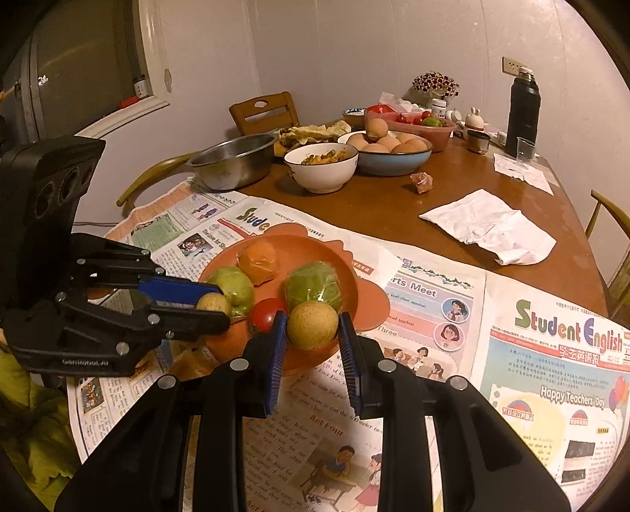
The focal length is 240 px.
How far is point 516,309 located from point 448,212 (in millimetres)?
169

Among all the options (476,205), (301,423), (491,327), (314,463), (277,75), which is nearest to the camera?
(314,463)

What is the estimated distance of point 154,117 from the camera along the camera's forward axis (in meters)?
0.783

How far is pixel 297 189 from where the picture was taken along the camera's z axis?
39.0 cm

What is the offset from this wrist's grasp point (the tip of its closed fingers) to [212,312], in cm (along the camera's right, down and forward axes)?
(-6.2, -0.5, 0.7)

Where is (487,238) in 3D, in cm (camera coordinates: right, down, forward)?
(21.0, -2.5, 23.3)

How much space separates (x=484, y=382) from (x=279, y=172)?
1.538 ft

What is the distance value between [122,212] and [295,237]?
3.430 feet

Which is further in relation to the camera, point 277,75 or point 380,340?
point 277,75

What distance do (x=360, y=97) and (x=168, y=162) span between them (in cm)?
96.3

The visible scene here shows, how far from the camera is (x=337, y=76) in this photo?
0.951 meters

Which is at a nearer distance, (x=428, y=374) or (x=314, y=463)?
(x=314, y=463)

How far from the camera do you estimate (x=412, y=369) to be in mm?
151

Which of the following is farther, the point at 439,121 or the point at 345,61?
the point at 345,61

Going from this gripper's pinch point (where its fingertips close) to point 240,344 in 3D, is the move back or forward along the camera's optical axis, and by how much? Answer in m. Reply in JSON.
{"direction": "forward", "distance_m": 0.047}

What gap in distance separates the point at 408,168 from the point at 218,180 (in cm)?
33.6

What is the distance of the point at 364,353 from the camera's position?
0.289 feet

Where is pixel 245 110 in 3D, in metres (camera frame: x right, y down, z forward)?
(-0.328, -0.734, 0.989)

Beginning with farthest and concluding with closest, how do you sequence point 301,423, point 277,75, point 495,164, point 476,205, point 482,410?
point 277,75 > point 495,164 > point 476,205 > point 301,423 > point 482,410

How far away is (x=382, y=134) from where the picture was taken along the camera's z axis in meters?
0.405

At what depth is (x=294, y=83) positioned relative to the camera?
3.552 feet

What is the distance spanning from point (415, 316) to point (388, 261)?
65 mm

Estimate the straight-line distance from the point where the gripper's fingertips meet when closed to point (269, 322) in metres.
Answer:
0.053

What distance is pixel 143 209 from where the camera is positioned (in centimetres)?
44.5

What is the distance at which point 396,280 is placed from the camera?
0.715 ft

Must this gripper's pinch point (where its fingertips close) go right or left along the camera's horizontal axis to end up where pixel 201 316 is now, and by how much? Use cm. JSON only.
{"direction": "left", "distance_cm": 6.7}

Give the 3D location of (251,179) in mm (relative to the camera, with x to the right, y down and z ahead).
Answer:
(-113, -147, 417)
